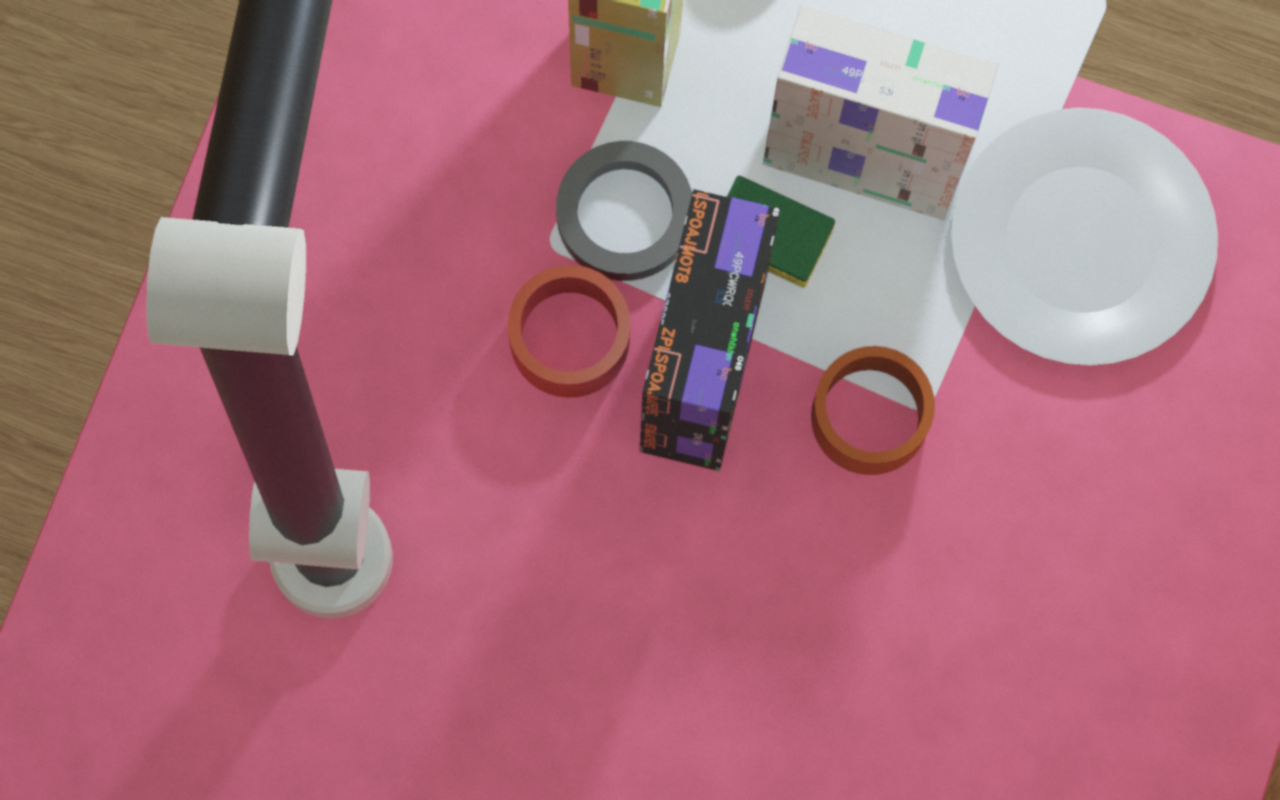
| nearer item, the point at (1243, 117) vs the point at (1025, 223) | point at (1025, 223) |
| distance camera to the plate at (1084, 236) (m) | 2.4 |
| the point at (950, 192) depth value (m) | 2.3 |
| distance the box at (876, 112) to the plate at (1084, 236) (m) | 0.3 |
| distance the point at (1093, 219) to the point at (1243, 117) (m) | 1.0 |
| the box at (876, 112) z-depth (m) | 2.2 |
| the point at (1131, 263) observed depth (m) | 2.4 |
